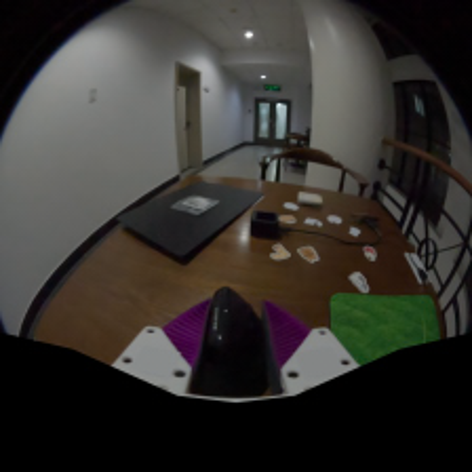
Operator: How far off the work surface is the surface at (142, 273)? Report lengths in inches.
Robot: 0.0 inches
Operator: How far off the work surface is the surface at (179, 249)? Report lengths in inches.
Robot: 0.6 inches
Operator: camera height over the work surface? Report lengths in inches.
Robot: 7.5 inches
